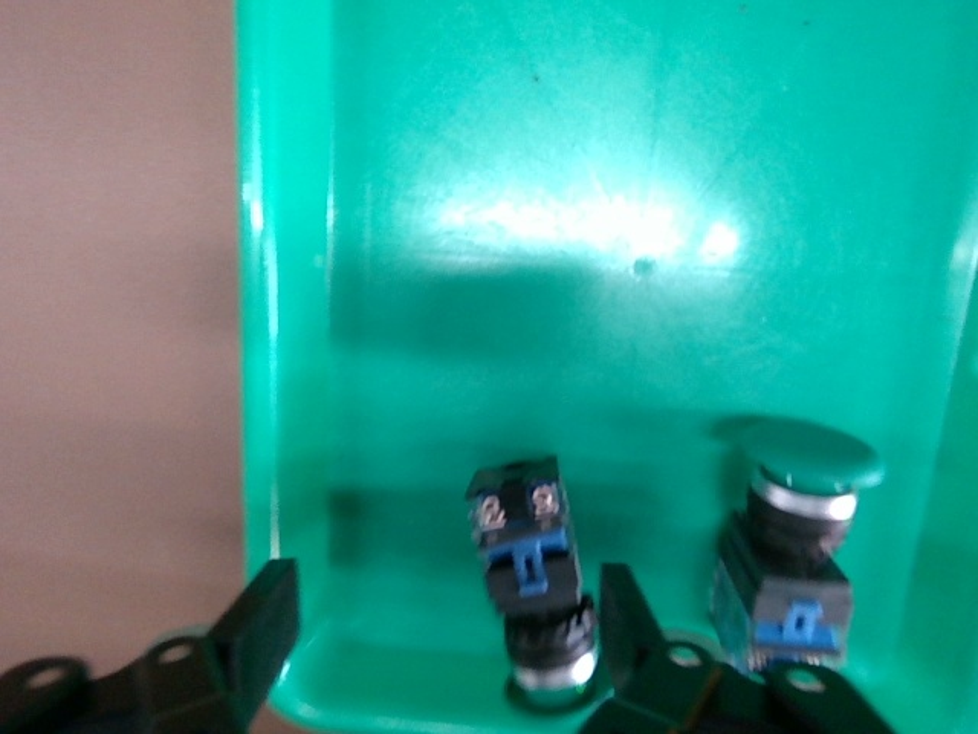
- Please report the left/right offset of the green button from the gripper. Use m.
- right 0.104m
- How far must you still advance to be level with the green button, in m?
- 0.014m
